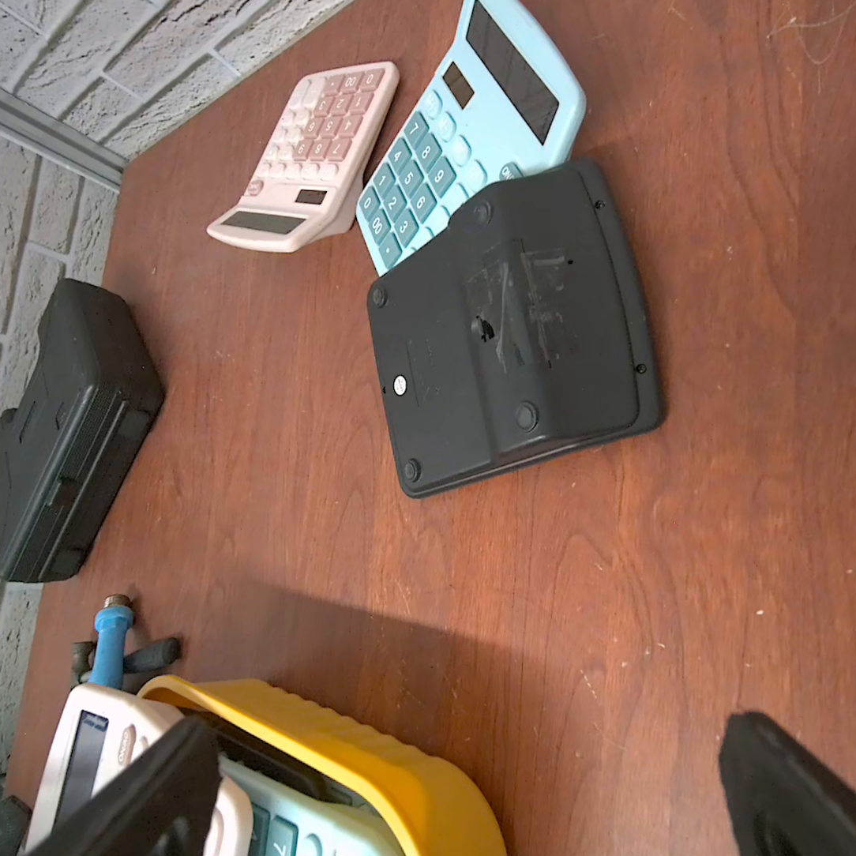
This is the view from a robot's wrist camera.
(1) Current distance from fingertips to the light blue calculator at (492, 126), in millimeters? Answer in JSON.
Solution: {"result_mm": 269}
